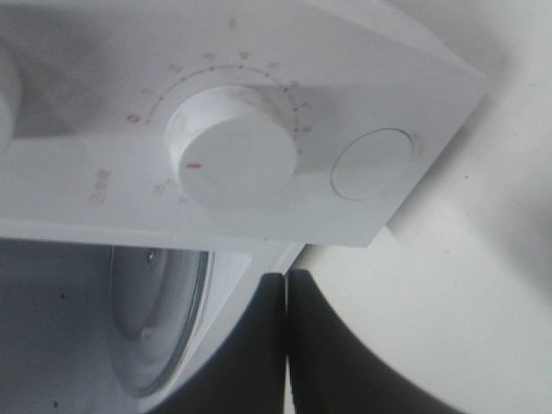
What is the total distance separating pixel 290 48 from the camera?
0.125 metres

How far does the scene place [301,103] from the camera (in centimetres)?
13.7

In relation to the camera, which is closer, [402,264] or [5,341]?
[402,264]

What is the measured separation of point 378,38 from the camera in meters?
0.133

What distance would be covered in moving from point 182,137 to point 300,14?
4.7cm

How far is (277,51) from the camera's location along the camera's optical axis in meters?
0.124

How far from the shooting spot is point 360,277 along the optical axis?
22.8 cm

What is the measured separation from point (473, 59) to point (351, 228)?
9.3cm

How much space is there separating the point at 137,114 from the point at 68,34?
0.026 m

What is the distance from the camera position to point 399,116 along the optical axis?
155 millimetres

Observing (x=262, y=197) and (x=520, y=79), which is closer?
(x=262, y=197)

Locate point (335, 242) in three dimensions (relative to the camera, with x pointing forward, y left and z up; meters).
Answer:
(0.191, -0.026, -0.023)

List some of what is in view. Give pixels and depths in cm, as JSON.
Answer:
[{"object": "dial", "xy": [231, 151], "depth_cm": 11.9}]

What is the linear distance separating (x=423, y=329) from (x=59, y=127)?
163mm

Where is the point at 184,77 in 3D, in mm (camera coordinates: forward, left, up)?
(119, 25, 32)

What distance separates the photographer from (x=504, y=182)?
0.170 meters

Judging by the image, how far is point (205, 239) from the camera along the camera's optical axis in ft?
0.540

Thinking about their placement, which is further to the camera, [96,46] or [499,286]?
[499,286]
